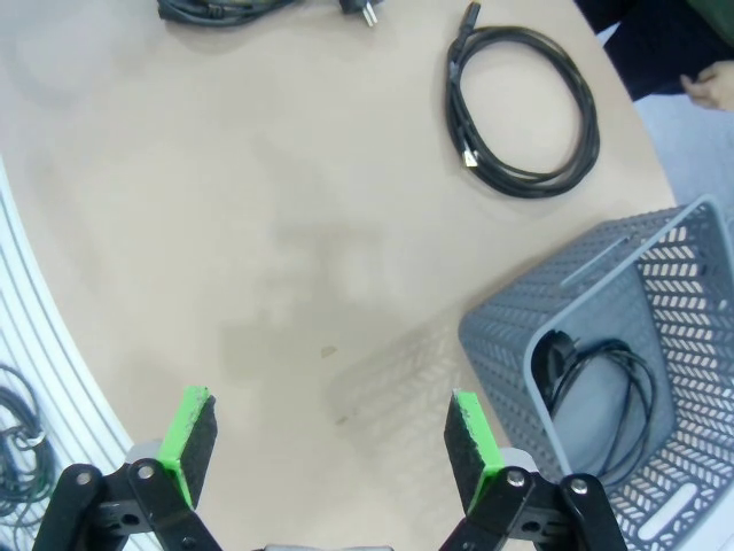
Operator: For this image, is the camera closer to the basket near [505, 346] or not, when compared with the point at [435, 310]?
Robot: Yes
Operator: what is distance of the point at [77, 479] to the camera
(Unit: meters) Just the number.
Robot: 0.072
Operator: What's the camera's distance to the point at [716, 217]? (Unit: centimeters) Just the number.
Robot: 24.2
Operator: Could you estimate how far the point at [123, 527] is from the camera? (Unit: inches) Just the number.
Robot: 3.0
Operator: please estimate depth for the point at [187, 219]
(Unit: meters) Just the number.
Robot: 0.301
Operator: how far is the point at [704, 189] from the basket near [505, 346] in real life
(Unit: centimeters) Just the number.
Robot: 194.3
